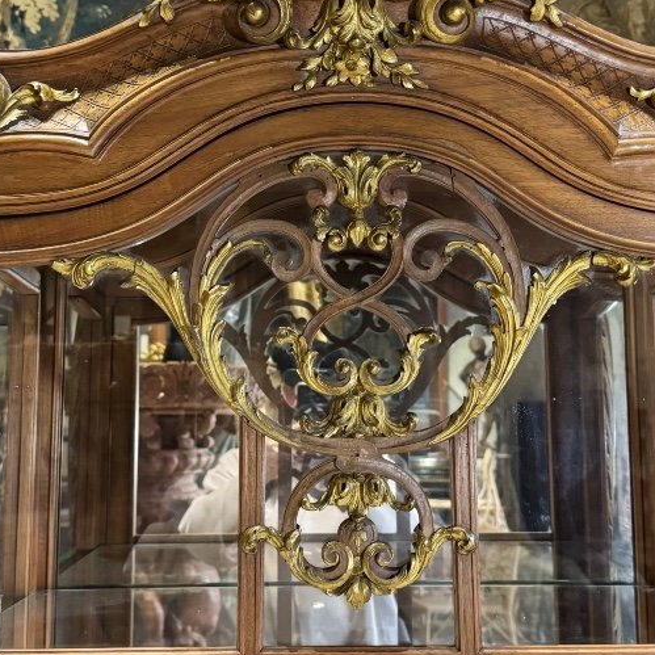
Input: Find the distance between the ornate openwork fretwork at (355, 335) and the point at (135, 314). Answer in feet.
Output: About 0.8 ft
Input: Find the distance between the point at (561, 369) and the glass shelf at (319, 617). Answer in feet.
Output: About 1.2 ft
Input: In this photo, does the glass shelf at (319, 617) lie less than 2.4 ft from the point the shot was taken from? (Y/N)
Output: N
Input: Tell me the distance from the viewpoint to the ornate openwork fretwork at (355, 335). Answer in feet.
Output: About 5.0 ft
